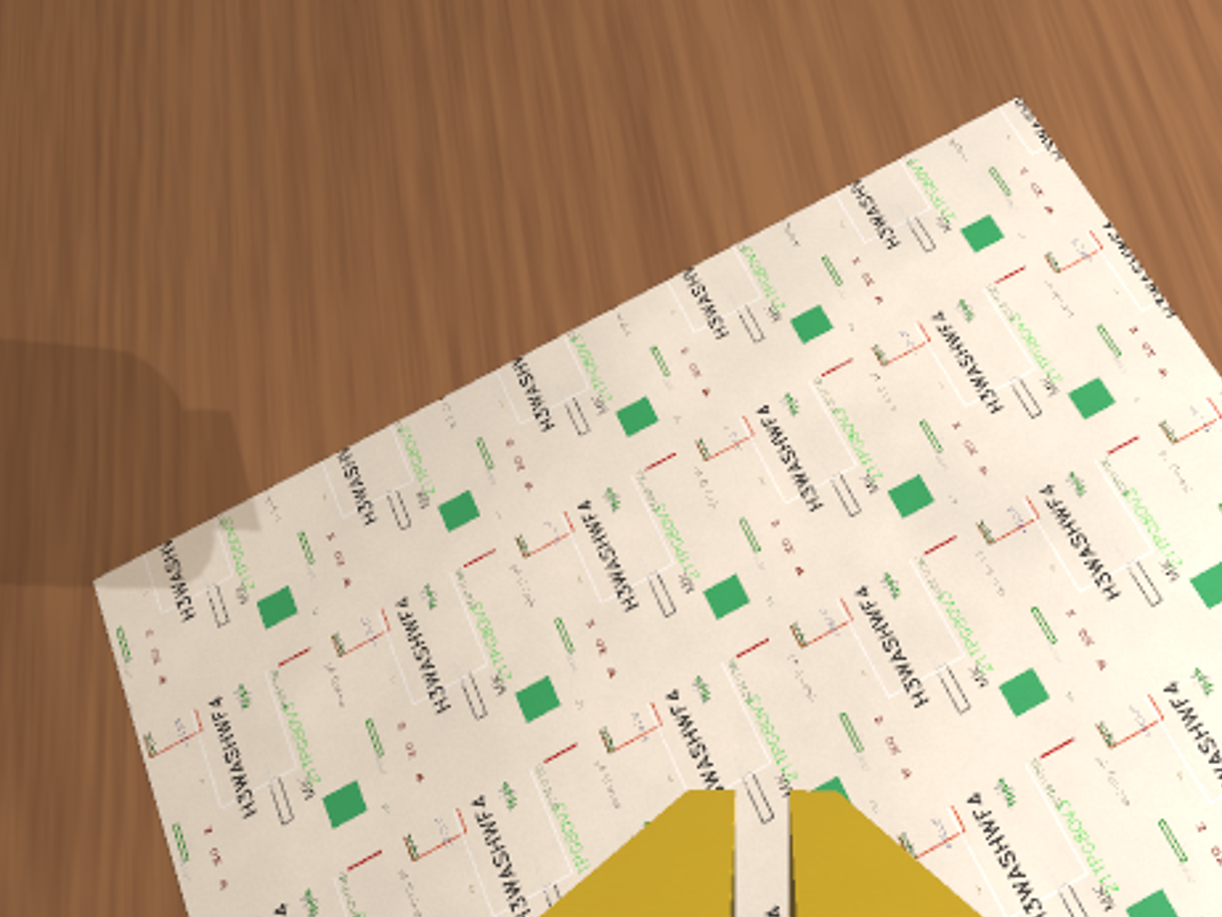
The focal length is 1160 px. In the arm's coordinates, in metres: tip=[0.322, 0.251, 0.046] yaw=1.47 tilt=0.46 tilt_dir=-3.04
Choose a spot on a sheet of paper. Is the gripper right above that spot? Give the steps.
Sheet of paper: pixel (801, 592)
Where the gripper would land: (819, 788)
Gap right in the image ≈ -0.004 m
Gap up in the image ≈ 0.047 m
Image right, in the arm's axes = (cos(yaw), sin(yaw)) = (cos(1.47), sin(1.47)) = (0.101, 0.995)
Image up, in the arm's axes = (-sin(yaw), cos(yaw)) = (-0.995, 0.101)
Move = gap right · image right + gap up · image up = -0.004 · (0.101, 0.995) + 0.047 · (-0.995, 0.101) = (-0.047, 0.001) m
New position = tip + move = (0.322, 0.251) + (-0.047, 0.001) = (0.275, 0.252) m
Length of the move = √((-0.047)² + 0.001²) = 0.047 m
Lined up (within 0.02 m)? 0.047 ≥ 0.02, so no
